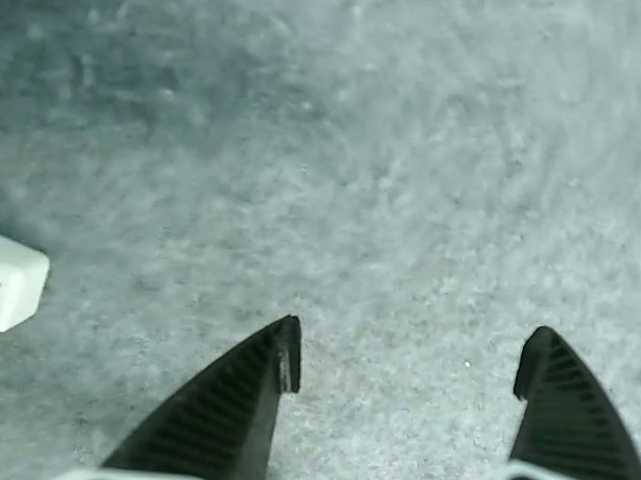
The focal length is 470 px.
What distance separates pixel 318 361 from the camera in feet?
0.68

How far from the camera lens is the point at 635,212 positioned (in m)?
0.19

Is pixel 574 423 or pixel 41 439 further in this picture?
pixel 41 439

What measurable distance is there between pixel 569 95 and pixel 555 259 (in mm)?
66

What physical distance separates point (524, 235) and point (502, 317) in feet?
0.12

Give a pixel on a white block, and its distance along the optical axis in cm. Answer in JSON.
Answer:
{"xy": [11, 281], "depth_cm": 18.0}

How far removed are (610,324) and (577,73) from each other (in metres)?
0.11

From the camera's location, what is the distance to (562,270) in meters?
0.20

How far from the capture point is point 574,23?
17.6 centimetres

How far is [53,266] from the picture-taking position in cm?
19.7

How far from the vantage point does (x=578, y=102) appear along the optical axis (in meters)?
0.18

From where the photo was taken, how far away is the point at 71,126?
18.1 cm

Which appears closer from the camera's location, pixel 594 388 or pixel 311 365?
pixel 594 388

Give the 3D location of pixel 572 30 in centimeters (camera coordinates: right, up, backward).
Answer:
(9.5, 7.9, -17.7)

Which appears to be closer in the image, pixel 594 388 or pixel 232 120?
pixel 594 388

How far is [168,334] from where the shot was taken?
205mm

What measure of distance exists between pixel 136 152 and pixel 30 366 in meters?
0.11

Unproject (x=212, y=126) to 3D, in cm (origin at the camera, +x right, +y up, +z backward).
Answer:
(-4.0, 4.2, -18.0)
